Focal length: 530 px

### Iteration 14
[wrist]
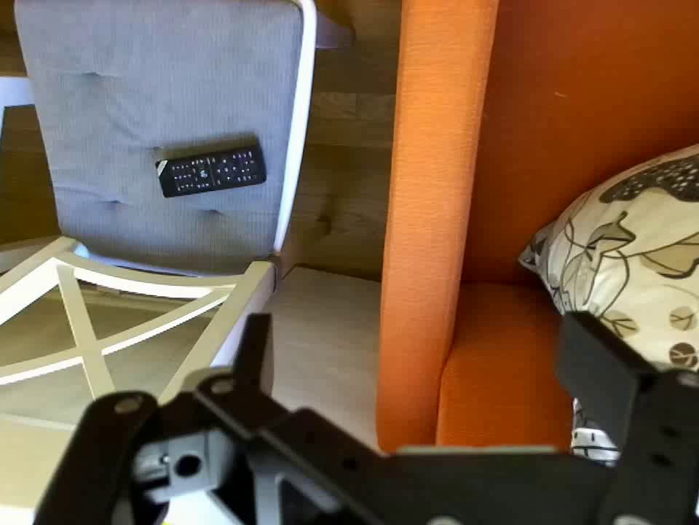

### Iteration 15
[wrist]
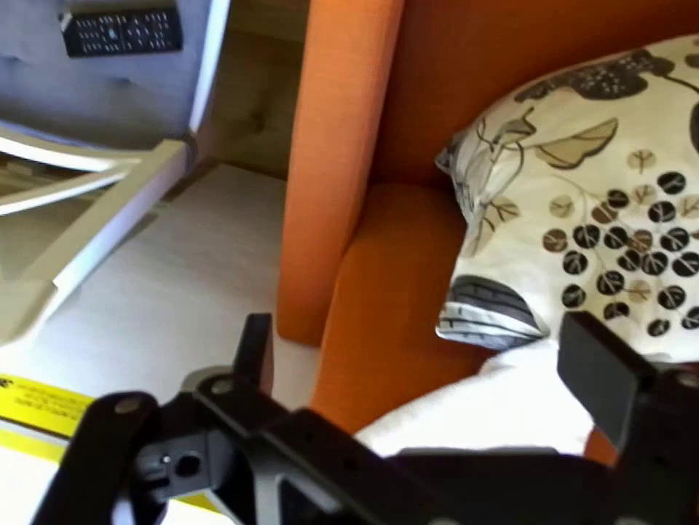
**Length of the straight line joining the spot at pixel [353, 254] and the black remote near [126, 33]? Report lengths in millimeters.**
Around 413 mm.

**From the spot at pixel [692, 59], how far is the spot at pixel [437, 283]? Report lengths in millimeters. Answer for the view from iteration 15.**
Around 315 mm.

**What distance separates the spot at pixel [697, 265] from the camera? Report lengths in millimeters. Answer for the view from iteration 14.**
474 mm from the camera.

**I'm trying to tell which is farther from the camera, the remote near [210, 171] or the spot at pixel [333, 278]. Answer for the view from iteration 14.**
The spot at pixel [333, 278] is further away.

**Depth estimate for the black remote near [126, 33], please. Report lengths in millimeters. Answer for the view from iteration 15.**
The black remote near [126, 33] sits about 677 mm away.

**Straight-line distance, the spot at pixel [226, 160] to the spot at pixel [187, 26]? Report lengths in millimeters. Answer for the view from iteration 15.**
About 557 mm.

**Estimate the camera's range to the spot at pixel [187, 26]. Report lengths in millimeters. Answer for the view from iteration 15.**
Estimated at 686 mm.

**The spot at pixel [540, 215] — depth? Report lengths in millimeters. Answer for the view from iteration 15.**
It's 459 mm away.

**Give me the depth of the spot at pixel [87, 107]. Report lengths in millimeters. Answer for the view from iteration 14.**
Estimated at 755 mm.

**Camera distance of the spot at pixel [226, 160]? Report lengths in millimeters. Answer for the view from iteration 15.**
1233 mm or so.

